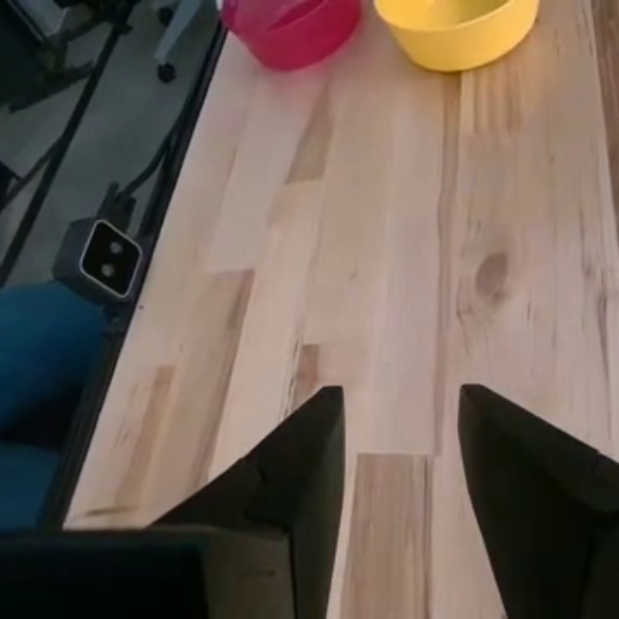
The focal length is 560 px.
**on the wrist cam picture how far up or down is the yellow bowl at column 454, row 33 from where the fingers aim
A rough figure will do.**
0.10m up.

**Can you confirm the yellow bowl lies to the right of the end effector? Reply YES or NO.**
YES

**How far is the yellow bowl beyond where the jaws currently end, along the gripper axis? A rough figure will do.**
0.31m in the pointing direction.

